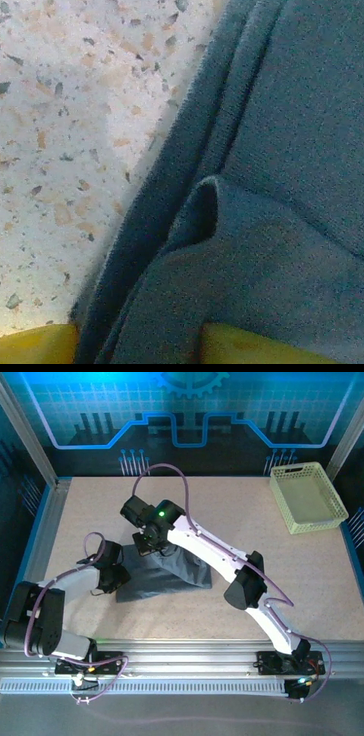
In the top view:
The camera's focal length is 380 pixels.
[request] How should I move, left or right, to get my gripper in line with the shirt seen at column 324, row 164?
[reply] Looks like right.
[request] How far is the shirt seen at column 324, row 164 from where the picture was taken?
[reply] Estimated at 8.9 cm.
